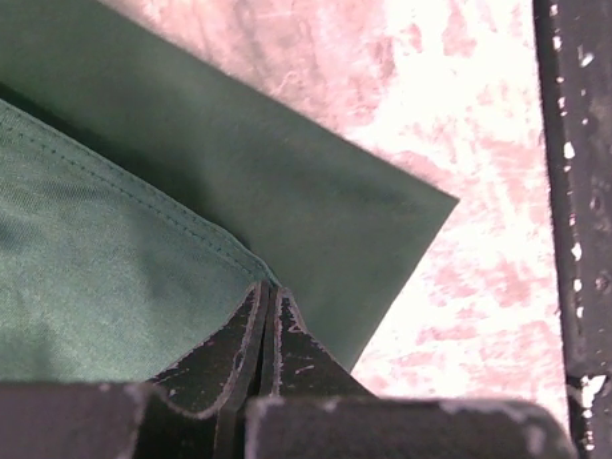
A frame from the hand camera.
distance from camera to point [190, 190]?
A: 8.9 cm B: 17.1 cm

B

Depth of point [213, 405] from the viewer?
A: 4.3 cm B: 11.2 cm C: 6.9 cm D: 2.6 cm

C

What depth does the camera see point [441, 97] at?
A: 99.1 cm B: 18.1 cm C: 31.9 cm D: 56.3 cm

B

Estimate the distance between the camera and point [173, 270].
A: 5.1 cm B: 17.3 cm C: 2.8 cm D: 9.4 cm

B

Depth reading at point [225, 17]?
A: 16.6 cm B: 8.0 cm

A

the depth at point [405, 119]?
A: 18.1 cm B: 39.4 cm

A

What's the z-distance of point [55, 189] from the camera?
A: 33.5 cm B: 7.7 cm C: 16.0 cm

C

